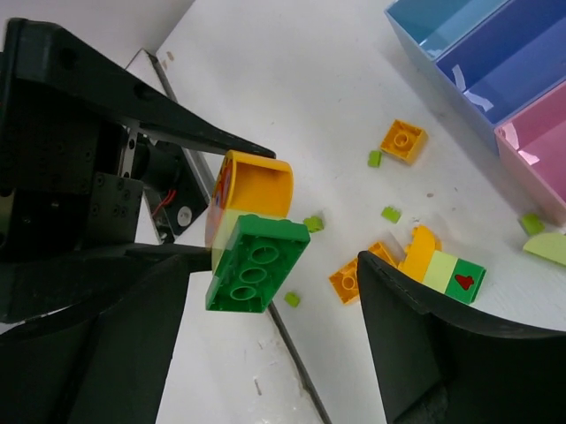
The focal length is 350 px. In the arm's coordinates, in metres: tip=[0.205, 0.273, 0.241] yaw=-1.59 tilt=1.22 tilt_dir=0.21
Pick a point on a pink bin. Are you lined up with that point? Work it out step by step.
Pink bin: pixel (531, 139)
Where the gripper would land if it went straight down: (284, 262)
Offset right in the image ~ 0.117 m
Offset up in the image ~ 0.111 m
Image right, in the arm's axes = (cos(yaw), sin(yaw)) = (cos(-1.59), sin(-1.59)) = (-0.019, -1.000)
Image up, in the arm's axes = (-sin(yaw), cos(yaw)) = (1.000, -0.019)
Move = offset right * image right + offset up * image up = 0.117 * (-0.019, -1.000) + 0.111 * (1.000, -0.019) = (0.109, -0.119) m
Target = tip + move = (0.205, 0.273) + (0.109, -0.119) = (0.314, 0.154) m
Distance to move = sqrt(0.109**2 + (-0.119)**2) = 0.161 m
Lined up (within 0.02 m)? 0.161 >= 0.02, so no
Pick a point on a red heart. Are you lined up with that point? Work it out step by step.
Red heart: pixel (464, 282)
Where the gripper would land if it went straight down: (284, 262)
Offset right in the image ~ 0.053 m
Offset up in the image ~ 0.001 m
Image right, in the arm's axes = (cos(yaw), sin(yaw)) = (cos(-1.59), sin(-1.59)) = (-0.019, -1.000)
Image up, in the arm's axes = (-sin(yaw), cos(yaw)) = (1.000, -0.019)
Move = offset right * image right + offset up * image up = 0.053 * (-0.019, -1.000) + 0.001 * (1.000, -0.019) = (0.000, -0.053) m
Target = tip + move = (0.205, 0.273) + (0.000, -0.053) = (0.205, 0.220) m
Distance to move = sqrt(0.000**2 + (-0.053)**2) = 0.053 m
Lined up (within 0.02 m)? 0.053 >= 0.02, so no
